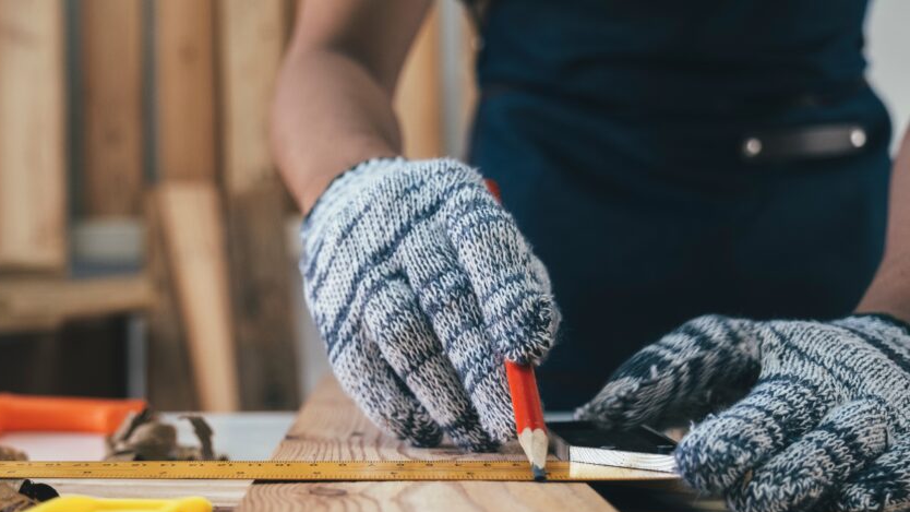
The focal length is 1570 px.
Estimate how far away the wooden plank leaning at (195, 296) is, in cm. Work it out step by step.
Edges: (181, 181), (233, 411)
True span across the line of sight ≈ 22.7 cm
Apparent span = sqrt((233 - 181)^2 + (411 - 181)^2) = 236 px
Depth = focal length * true span / apparent span = 1570 * 22.7 / 236 = 151.0 cm
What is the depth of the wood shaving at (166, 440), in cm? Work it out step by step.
Edges: (104, 458), (227, 458)
True span across the line of sight ≈ 4.7 cm
Apparent span = 227 - 104 = 123 px
Depth = focal length * true span / apparent span = 1570 * 4.7 / 123 = 60.0 cm
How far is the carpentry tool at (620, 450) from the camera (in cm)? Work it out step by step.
Edges: (549, 436), (674, 451)
True span across the line of sight ≈ 4.3 cm
Apparent span = sqrt((674 - 549)^2 + (451 - 436)^2) = 126 px
Depth = focal length * true span / apparent span = 1570 * 4.3 / 126 = 53.6 cm
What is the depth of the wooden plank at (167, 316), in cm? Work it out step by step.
Edges: (145, 199), (186, 409)
True span across the line of sight ≈ 20.6 cm
Apparent span = sqrt((186 - 145)^2 + (409 - 199)^2) = 214 px
Depth = focal length * true span / apparent span = 1570 * 20.6 / 214 = 151.1 cm
